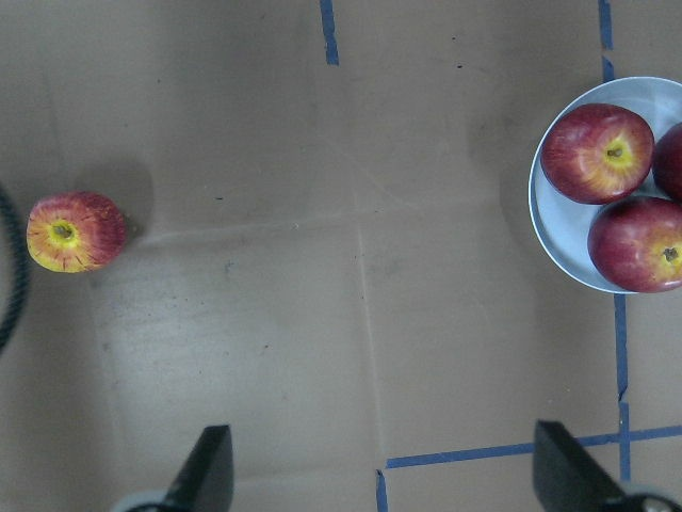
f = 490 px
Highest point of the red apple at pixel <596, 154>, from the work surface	0.072 m
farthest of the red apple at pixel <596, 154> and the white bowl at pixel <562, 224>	The white bowl
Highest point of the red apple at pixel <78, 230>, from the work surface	0.059 m
